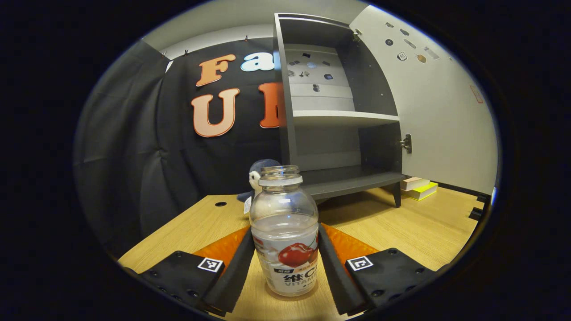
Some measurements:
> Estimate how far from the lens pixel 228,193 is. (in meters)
0.770 meters
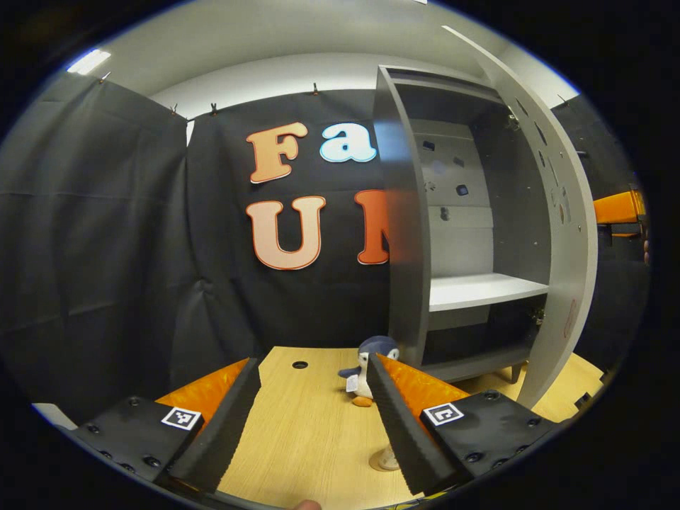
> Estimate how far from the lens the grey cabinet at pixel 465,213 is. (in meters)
0.641 meters
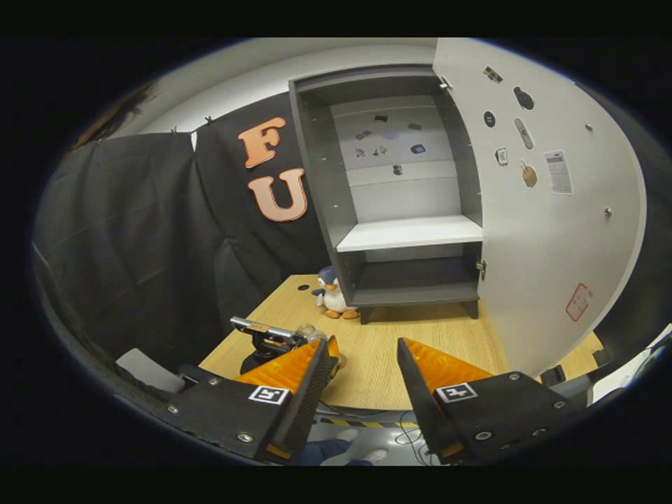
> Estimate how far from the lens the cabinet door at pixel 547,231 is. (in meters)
0.186 meters
